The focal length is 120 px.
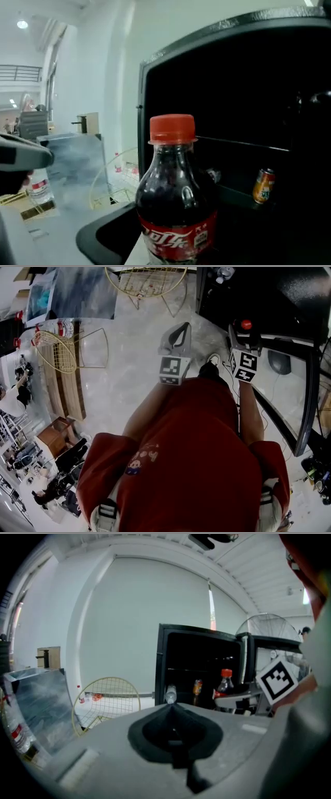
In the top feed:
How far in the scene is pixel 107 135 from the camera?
1.099 metres

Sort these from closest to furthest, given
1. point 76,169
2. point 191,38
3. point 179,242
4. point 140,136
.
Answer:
point 179,242, point 191,38, point 140,136, point 76,169

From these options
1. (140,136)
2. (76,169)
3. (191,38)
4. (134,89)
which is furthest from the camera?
(134,89)

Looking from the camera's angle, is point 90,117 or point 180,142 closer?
point 180,142

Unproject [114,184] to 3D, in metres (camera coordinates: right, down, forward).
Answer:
(-0.553, 0.538, 1.122)

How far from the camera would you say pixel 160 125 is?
72 mm

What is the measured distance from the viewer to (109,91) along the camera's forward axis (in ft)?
3.590

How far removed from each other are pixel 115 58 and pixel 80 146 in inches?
36.58

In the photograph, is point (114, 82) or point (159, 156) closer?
point (159, 156)

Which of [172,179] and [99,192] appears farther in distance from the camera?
[99,192]

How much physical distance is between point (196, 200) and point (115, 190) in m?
1.332

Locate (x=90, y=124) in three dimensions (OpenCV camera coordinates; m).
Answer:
(-0.767, -0.097, 1.124)

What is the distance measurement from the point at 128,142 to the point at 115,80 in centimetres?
65.4

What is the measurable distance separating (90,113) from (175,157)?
1.342 meters

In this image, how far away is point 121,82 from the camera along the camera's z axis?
47.19 inches

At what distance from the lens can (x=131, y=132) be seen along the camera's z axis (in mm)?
1188

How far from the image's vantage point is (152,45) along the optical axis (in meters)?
1.000

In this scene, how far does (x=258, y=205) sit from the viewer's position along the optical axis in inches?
10.62

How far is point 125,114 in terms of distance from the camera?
1.208 meters

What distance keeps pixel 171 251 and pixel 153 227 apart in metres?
0.023

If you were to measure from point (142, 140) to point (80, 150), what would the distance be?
96.4cm

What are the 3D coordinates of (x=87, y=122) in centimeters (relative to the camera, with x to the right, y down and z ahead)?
(-81.4, -11.6, 113.7)

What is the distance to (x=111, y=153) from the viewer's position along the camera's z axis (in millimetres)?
1128
